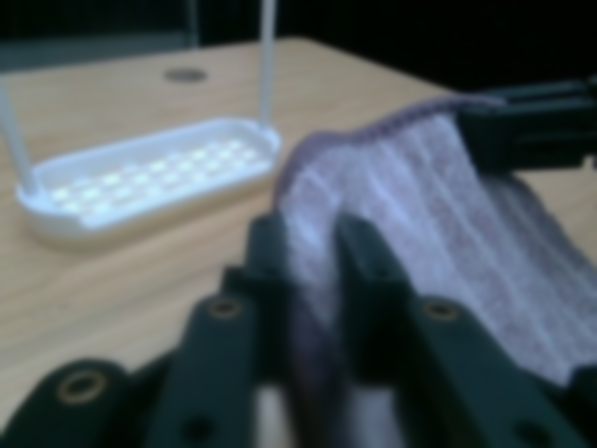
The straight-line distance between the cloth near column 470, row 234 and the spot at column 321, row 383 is 3 inches.
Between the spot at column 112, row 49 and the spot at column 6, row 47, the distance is 14 inches.
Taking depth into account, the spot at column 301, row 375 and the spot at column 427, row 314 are 1 inch apart.
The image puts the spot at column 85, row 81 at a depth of 16 inches.
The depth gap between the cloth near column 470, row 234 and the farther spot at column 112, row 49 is 55 inches.
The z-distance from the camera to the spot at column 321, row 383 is 3 inches.
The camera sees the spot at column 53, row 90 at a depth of 15 inches.
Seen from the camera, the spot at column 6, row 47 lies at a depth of 52 inches.
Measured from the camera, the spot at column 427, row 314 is 3 inches away.
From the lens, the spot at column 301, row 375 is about 3 inches away.
